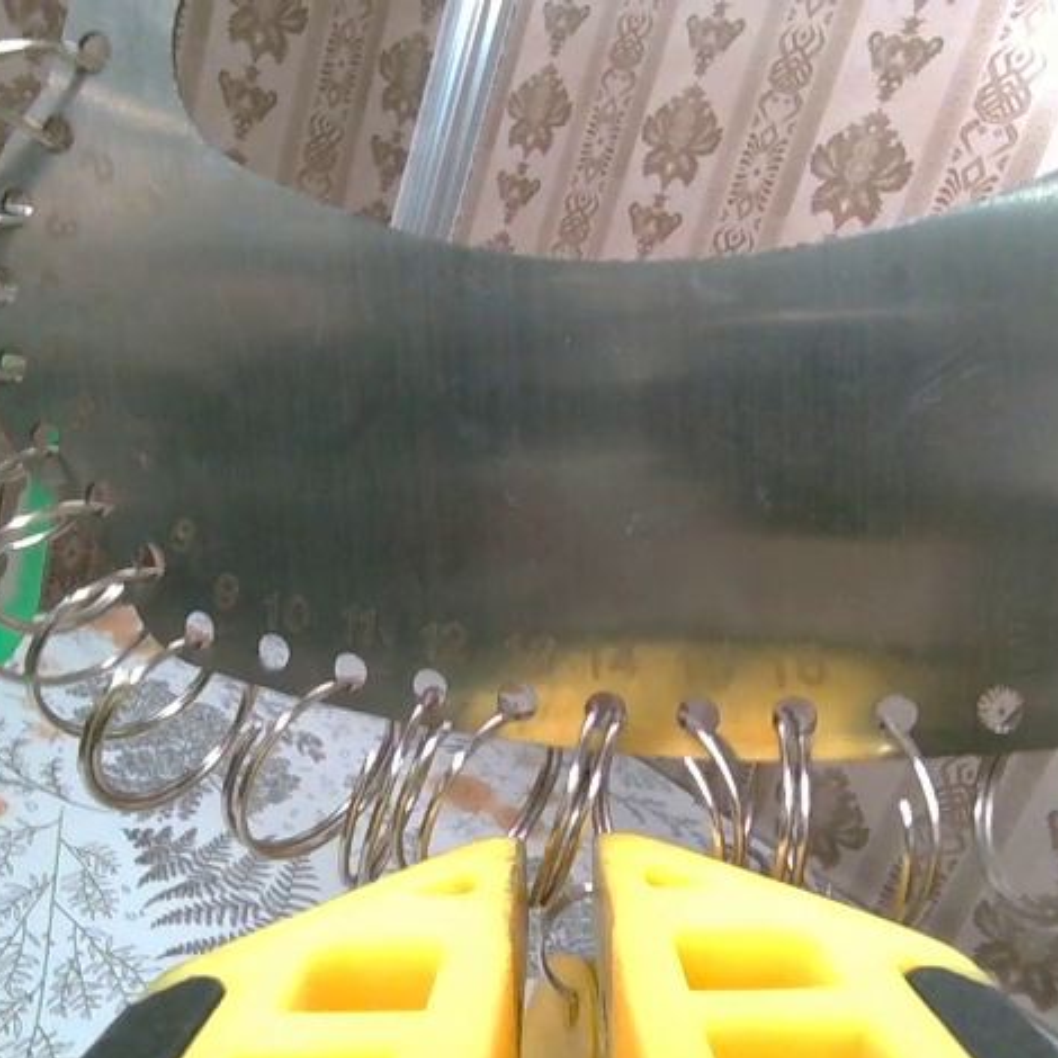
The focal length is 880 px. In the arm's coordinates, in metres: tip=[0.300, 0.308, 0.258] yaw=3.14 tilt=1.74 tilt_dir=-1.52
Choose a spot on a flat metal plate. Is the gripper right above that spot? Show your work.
Flat metal plate: at (680, 428)
Where the gripper would land: (562, 874)
Offset right in the image ≈ -0.002 m
Offset up in the image ≈ 0.005 m
Image right, in the arm's axes = (cos(yaw), sin(yaw)) = (cos(3.14), sin(3.14)) = (-1.000, 0.002)
Image up, in the arm's axes = (-sin(yaw), cos(yaw)) = (-0.002, -1.000)
Move = offset right · image right + offset up · image up = -0.002 · (-1.000, 0.002) + 0.005 · (-0.002, -1.000) = (0.002, -0.005) m
New position = tip + move = (0.300, 0.308) + (0.002, -0.005) = (0.302, 0.303) m
Length of the move = √(0.002² + (-0.005)²) = 0.005 m
Lined up (within 0.02 m)? 0.005 < 0.02, so yes
